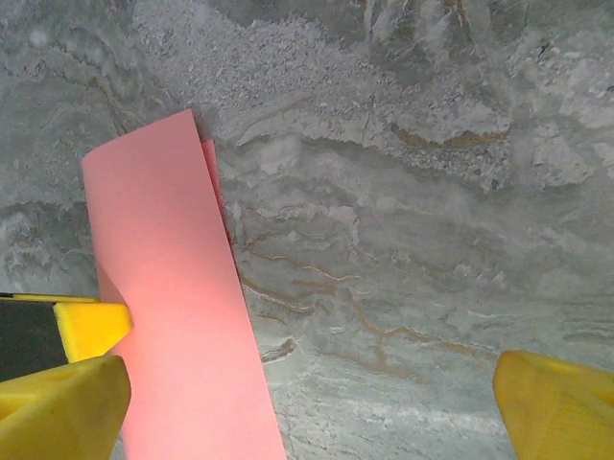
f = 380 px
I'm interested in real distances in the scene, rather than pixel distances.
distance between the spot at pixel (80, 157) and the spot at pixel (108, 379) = 243mm
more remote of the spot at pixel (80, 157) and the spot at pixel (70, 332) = The spot at pixel (80, 157)
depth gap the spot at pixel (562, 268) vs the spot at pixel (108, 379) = 27mm
